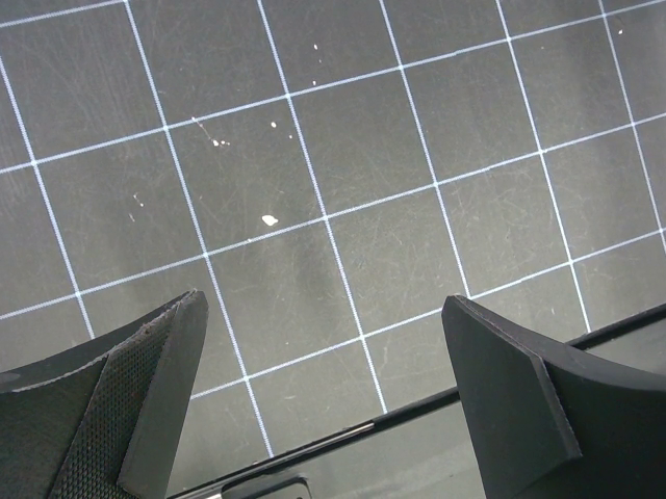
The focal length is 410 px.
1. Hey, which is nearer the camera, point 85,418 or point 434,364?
point 85,418
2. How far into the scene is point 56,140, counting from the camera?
around 0.320 m
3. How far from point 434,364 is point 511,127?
around 0.230 m
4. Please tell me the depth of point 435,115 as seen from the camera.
around 0.366 m
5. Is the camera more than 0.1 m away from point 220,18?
yes
